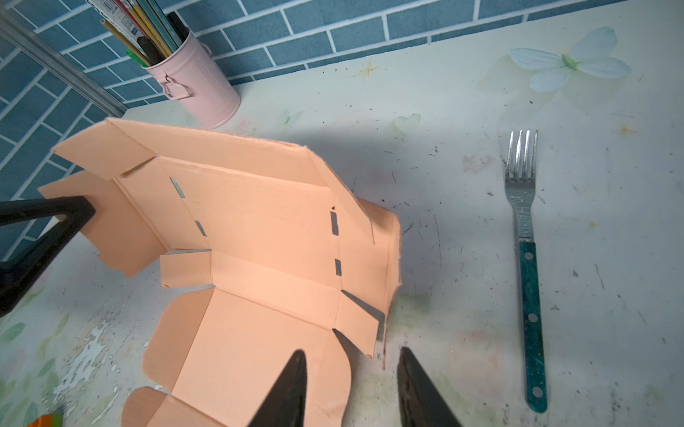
Suppose the picture is rotated 270 degrees clockwise. Is the fork at pixel (x=523, y=199) then in the bottom or top half?
Answer:
top
As the wrist camera sees it, which direction, left or right, takes the gripper away from contact with the fork at pixel (x=523, y=199)?
Answer:
left
